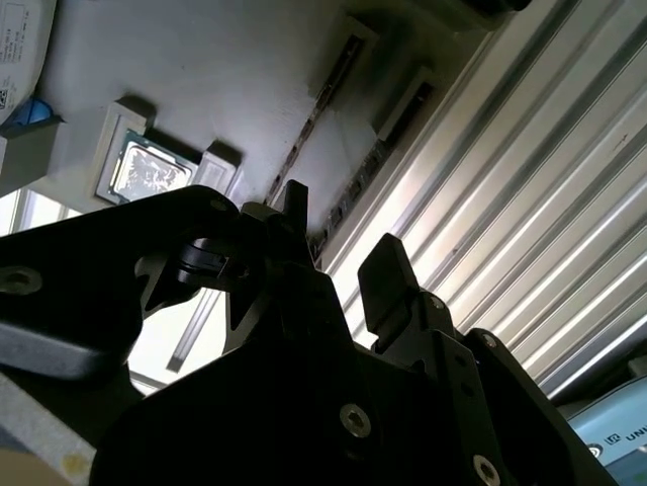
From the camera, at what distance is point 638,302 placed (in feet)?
0.847

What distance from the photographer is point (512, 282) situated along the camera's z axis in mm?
252

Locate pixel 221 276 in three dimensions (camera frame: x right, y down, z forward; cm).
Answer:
(-2.6, 0.9, 10.3)

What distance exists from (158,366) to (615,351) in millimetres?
326

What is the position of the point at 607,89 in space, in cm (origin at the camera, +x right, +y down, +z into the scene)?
(14.2, -7.6, 19.7)

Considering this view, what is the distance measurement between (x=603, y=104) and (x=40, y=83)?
277 mm

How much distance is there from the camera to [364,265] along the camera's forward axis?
15.6 cm

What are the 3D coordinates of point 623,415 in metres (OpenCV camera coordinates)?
(0.194, 0.112, 0.255)

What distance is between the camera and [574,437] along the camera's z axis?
3.29 inches

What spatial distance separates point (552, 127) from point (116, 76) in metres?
0.219

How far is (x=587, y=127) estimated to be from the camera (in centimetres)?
20.5

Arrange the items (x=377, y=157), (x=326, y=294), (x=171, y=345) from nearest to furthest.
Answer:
1. (x=326, y=294)
2. (x=377, y=157)
3. (x=171, y=345)

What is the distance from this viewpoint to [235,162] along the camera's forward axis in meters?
0.202

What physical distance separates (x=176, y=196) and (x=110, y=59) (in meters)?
0.126

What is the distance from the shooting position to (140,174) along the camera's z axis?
20.0 cm

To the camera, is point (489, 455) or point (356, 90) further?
point (356, 90)

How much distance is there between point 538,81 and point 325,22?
0.356 ft

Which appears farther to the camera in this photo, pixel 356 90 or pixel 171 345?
pixel 171 345

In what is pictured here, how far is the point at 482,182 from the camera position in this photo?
221 mm

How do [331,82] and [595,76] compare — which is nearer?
[331,82]

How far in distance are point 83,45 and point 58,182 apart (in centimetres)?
7.4

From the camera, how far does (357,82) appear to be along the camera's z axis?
0.190 m

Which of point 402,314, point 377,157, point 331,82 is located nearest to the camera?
point 402,314
